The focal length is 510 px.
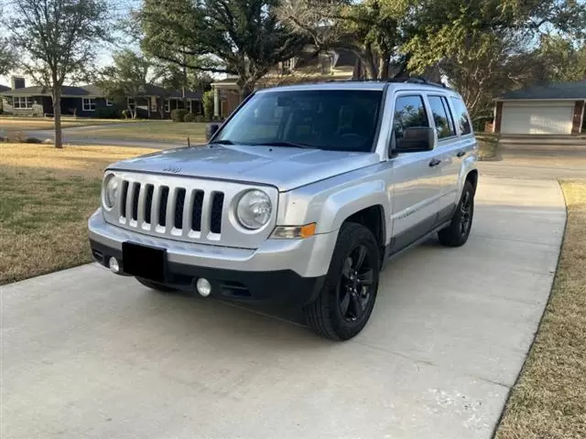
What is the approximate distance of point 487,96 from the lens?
97.5 ft

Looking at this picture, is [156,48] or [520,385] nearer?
[520,385]

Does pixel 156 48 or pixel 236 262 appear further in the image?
pixel 156 48

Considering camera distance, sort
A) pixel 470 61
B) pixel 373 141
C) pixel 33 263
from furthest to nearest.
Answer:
1. pixel 470 61
2. pixel 33 263
3. pixel 373 141

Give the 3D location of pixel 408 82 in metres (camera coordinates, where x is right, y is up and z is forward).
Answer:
(1.14, 1.35, 5.08)

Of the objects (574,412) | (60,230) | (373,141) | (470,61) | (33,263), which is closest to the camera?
(574,412)

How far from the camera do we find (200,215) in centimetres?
329

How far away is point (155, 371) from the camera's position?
334 cm

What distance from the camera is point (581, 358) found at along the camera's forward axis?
140 inches

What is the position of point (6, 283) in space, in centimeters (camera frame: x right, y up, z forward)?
(-268, -60, 481)

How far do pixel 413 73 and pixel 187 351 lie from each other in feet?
65.0

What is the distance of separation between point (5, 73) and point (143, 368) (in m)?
24.6

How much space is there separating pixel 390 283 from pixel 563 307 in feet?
4.98

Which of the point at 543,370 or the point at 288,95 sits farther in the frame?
the point at 288,95

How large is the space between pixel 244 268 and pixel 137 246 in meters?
0.84

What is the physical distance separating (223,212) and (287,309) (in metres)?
1.39

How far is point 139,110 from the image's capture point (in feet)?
195

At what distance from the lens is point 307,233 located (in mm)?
3184

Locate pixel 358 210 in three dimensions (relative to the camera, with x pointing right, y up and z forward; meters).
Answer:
(0.47, 0.06, 3.67)

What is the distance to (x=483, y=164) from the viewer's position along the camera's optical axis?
677 inches

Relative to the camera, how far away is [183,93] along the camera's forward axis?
6225cm

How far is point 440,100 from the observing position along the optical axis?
18.8 feet

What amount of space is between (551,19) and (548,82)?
12141mm
